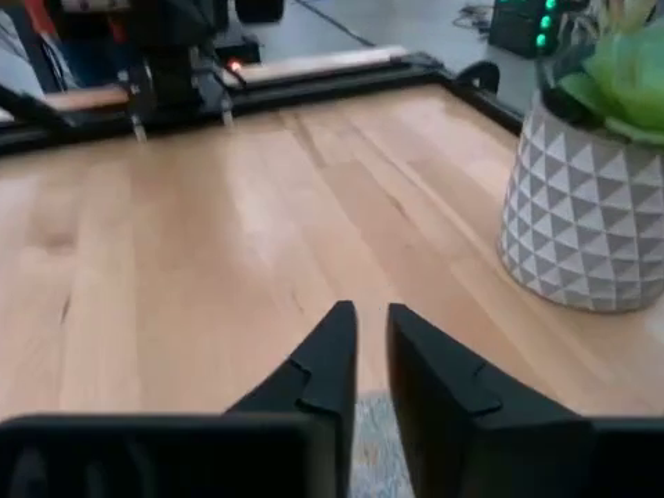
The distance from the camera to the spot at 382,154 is 20 inches.
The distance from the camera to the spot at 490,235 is 15 inches.
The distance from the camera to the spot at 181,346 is 12 inches.
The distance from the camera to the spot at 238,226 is 16 inches.
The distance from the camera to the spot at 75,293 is 14 inches.
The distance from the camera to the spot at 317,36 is 145 inches.
